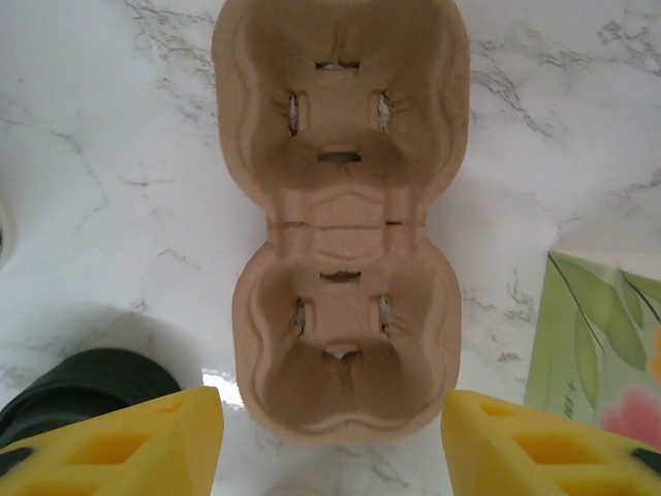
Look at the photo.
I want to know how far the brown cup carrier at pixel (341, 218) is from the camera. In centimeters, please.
17.6 centimeters.
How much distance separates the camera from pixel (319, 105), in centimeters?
20.7 centimeters.
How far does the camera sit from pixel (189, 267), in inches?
9.0 inches.
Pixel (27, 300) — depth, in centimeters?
22.7 centimeters.
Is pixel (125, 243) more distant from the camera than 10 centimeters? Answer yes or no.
Yes.
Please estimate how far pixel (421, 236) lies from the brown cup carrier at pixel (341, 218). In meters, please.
0.038 meters.
